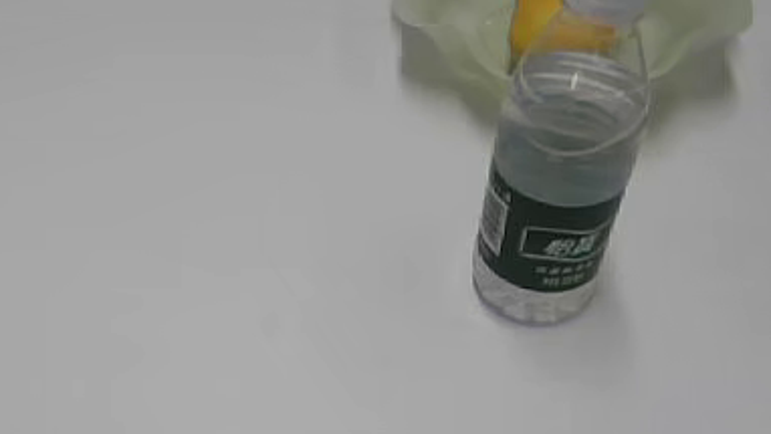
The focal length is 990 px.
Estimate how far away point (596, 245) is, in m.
0.421
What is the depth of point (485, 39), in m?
0.602
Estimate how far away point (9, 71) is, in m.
0.571
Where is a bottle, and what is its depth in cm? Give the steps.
Location: (574, 116)
Opposite edges: (503, 110), (636, 145)
Span in pixels = √((636 - 503)² + (145 - 110)²) = 138 px
True span ≈ 5.3 cm
Distance = focal length · true span / span in pixels = 990 · 5.3 / 138 = 38.0 cm
